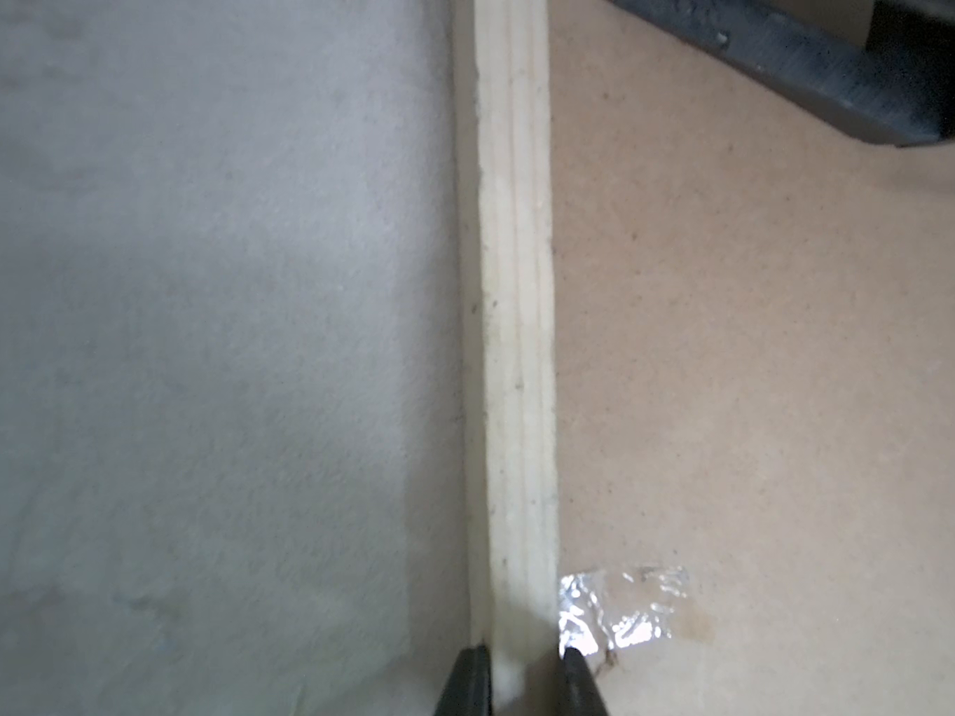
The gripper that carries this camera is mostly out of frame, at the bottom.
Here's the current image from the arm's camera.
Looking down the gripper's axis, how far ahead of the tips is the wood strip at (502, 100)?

38 millimetres

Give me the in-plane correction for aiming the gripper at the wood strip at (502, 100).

Left 2 millimetres, up 96 millimetres

